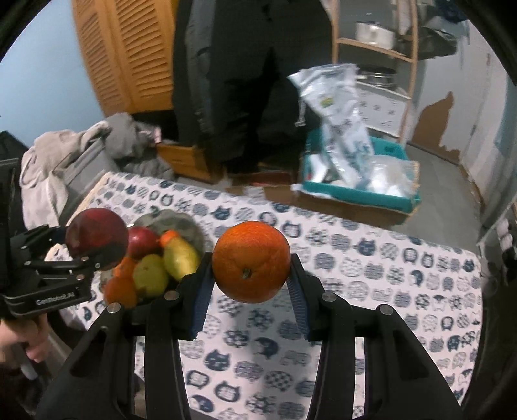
Setting something down next to the orange at (252,254) but not between the orange at (252,254) and the red apple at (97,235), which side of the orange at (252,254) should it go, right or left? right
Suppose someone insists the orange at (252,254) is not farther from the camera than the red apple. Are they right or wrong? right
If I'm looking into the lens and want the orange at (252,254) moved next to the red apple, do I move it to my right or left? right
